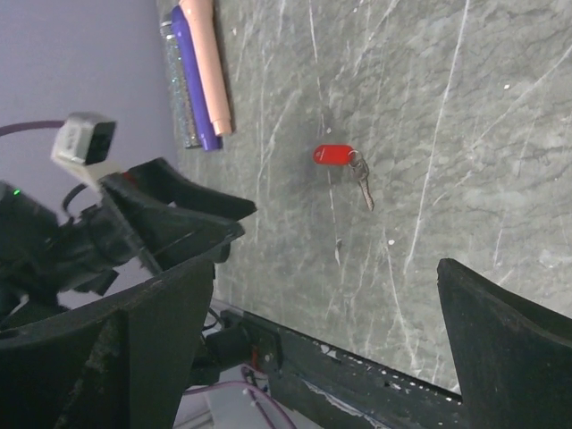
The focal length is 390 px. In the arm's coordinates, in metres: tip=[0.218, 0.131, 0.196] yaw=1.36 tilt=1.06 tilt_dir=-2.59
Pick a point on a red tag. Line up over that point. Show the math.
Red tag: at (330, 154)
Going straight down, the gripper lands at: (544, 206)
Offset right in the image ≈ -0.213 m
Offset up in the image ≈ 0.029 m
Image right, in the arm's axes = (cos(yaw), sin(yaw)) = (cos(1.36), sin(1.36)) = (0.209, 0.978)
Image up, in the arm's axes = (-sin(yaw), cos(yaw)) = (-0.978, 0.209)
Move = offset right × image right + offset up × image up = -0.213 × (0.209, 0.978) + 0.029 × (-0.978, 0.209) = (-0.073, -0.202) m
Goal = tip + move = (0.218, 0.131) + (-0.073, -0.202) = (0.145, -0.071) m
Distance to move = √((-0.073)² + (-0.202)²) = 0.215 m
Lined up to begin with (within 0.02 m)? 0.215 ≥ 0.02, so no
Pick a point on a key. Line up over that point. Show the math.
Key: at (358, 165)
Going straight down, the gripper lands at: (544, 206)
Offset right in the image ≈ -0.183 m
Offset up in the image ≈ 0.018 m
Image right, in the arm's axes = (cos(yaw), sin(yaw)) = (cos(1.36), sin(1.36)) = (0.209, 0.978)
Image up, in the arm's axes = (-sin(yaw), cos(yaw)) = (-0.978, 0.209)
Move = offset right × image right + offset up × image up = -0.183 × (0.209, 0.978) + 0.018 × (-0.978, 0.209) = (-0.056, -0.175) m
Goal = tip + move = (0.218, 0.131) + (-0.056, -0.175) = (0.162, -0.044) m
Distance to move = √((-0.056)² + (-0.175)²) = 0.184 m
Lined up to begin with (within 0.02 m)? 0.184 ≥ 0.02, so no
